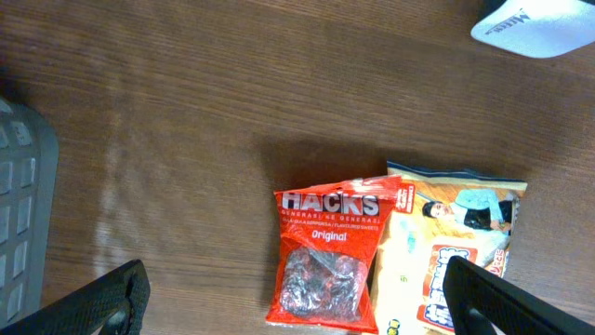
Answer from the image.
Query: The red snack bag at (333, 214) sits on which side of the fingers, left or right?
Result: right
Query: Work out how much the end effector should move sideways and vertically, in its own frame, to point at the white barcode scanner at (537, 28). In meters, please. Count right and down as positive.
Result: [0.198, -0.067]
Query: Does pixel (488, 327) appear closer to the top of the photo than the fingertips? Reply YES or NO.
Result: NO
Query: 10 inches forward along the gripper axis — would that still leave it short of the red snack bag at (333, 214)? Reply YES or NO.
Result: NO
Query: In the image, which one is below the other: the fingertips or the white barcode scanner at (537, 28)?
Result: the fingertips
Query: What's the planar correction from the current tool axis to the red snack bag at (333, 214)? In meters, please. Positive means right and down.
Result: [0.031, 0.085]
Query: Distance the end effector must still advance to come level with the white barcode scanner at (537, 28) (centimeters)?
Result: 20.3
